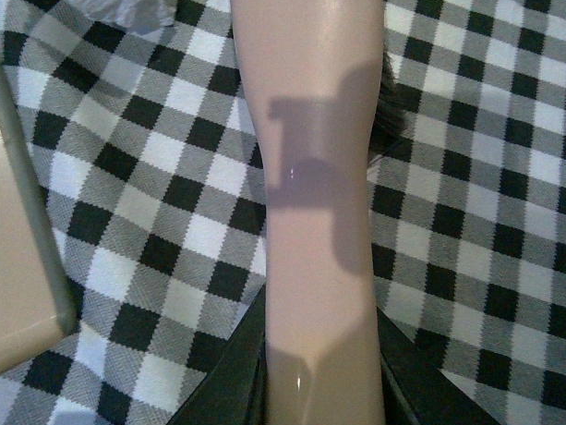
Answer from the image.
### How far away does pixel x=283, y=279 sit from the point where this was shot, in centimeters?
7.6 centimeters

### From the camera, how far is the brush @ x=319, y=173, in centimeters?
7.9 centimeters

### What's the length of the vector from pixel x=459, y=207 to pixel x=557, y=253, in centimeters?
3.7 centimeters

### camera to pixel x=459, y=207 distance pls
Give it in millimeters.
122 millimeters

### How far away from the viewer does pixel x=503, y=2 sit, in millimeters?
147 millimeters

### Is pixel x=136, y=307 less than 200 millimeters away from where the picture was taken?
yes

